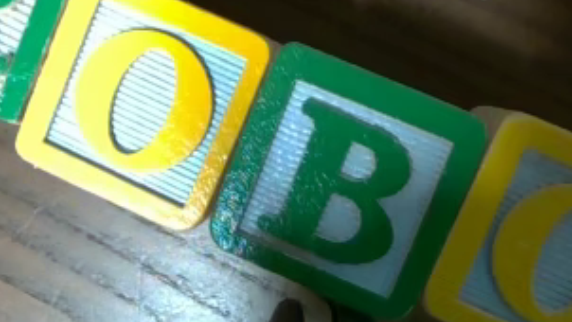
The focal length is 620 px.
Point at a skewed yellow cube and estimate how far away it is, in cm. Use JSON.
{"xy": [152, 71], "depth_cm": 8.5}
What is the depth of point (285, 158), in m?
0.08
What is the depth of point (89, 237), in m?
0.12
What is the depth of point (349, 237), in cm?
8.3
